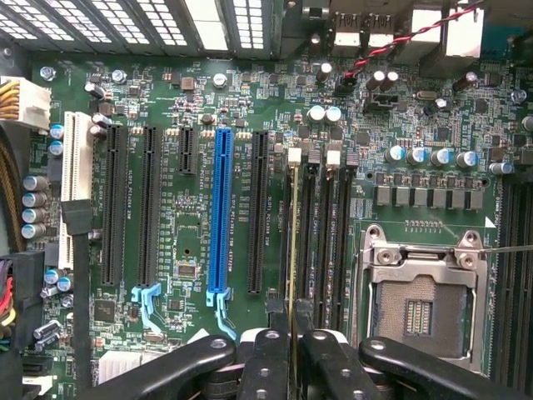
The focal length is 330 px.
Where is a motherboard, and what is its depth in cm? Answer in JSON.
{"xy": [246, 183], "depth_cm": 18.9}
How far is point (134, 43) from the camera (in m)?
0.18
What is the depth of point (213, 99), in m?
0.19
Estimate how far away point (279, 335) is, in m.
0.11
